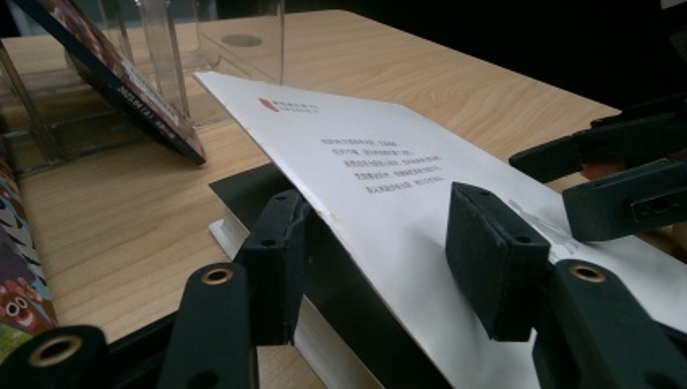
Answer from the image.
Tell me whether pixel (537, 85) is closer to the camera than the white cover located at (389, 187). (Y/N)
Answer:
N
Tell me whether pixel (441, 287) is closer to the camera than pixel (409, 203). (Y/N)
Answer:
Y
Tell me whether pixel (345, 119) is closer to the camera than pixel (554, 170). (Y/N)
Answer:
Y
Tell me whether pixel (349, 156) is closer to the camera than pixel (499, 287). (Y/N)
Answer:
N
